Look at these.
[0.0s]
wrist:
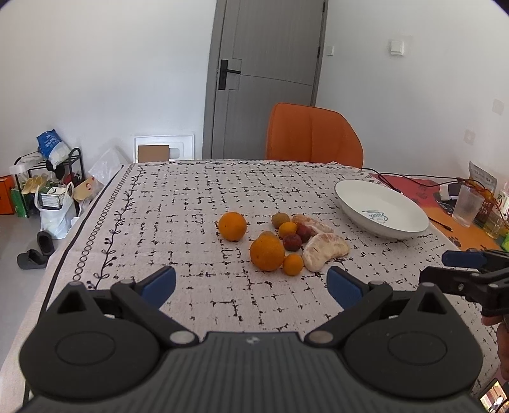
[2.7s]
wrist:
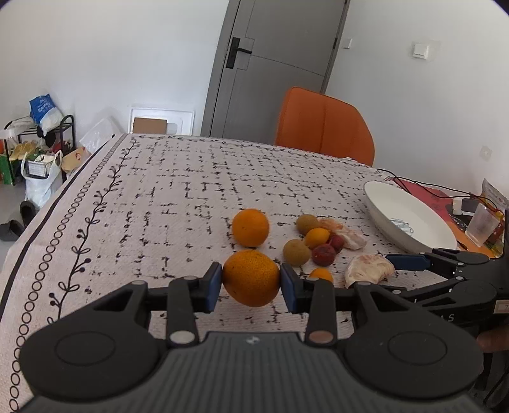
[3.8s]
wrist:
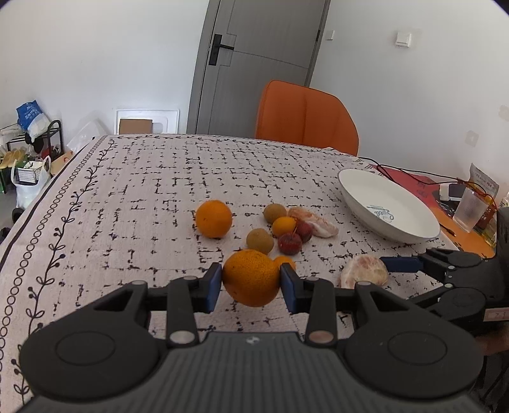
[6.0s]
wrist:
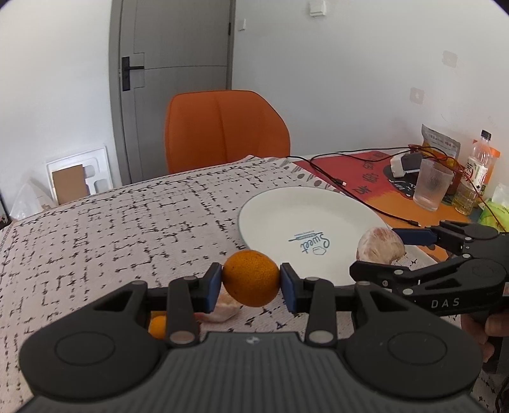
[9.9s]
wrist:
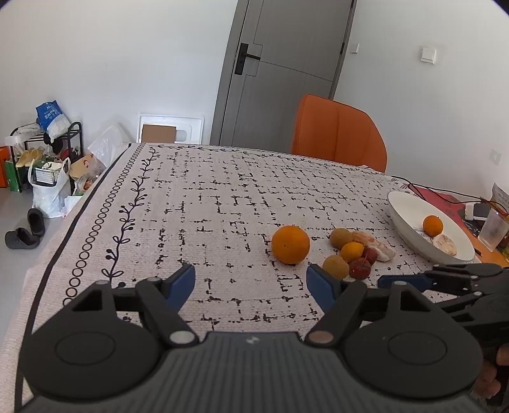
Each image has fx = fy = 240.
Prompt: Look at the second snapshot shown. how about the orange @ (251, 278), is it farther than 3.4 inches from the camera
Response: yes

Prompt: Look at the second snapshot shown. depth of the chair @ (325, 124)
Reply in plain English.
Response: From the lens, the chair @ (325, 124) is about 33.5 inches away.

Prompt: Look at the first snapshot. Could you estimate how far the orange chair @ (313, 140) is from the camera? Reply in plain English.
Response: The range from the camera to the orange chair @ (313, 140) is 37.2 inches.

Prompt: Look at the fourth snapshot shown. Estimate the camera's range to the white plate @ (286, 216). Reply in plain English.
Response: The distance from the camera to the white plate @ (286, 216) comes out to 13.6 inches.

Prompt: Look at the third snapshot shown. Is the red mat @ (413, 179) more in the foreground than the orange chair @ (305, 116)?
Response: yes

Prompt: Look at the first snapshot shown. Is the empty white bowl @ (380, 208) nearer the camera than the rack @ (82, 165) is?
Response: yes

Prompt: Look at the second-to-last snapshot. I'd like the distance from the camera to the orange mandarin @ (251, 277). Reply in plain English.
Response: The orange mandarin @ (251, 277) has a depth from the camera of 5.2 inches.

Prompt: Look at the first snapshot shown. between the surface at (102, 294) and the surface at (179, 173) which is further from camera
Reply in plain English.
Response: Between the surface at (102, 294) and the surface at (179, 173), the object deeper in the scene is the surface at (179, 173).

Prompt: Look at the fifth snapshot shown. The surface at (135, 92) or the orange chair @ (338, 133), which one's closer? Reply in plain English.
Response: Between the orange chair @ (338, 133) and the surface at (135, 92), the one more in the foreground is the orange chair @ (338, 133).

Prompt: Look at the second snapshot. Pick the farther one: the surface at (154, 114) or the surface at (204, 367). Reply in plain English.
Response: Between the surface at (154, 114) and the surface at (204, 367), the object deeper in the scene is the surface at (154, 114).

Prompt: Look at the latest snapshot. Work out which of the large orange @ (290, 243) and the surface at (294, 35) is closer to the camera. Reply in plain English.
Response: Measured from the camera, the closer of the large orange @ (290, 243) and the surface at (294, 35) is the large orange @ (290, 243).

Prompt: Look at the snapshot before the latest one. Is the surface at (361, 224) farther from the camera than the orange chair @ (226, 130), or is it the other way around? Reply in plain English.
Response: Ranking the surface at (361, 224) and the orange chair @ (226, 130) by depth, the farther comes out as the orange chair @ (226, 130).

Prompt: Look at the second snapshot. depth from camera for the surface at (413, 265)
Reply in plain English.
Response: From where the picture was taken, the surface at (413, 265) is about 8.6 inches away.

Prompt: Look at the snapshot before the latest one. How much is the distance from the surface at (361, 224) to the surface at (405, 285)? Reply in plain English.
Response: The Euclidean distance from the surface at (361, 224) to the surface at (405, 285) measures 7.8 inches.

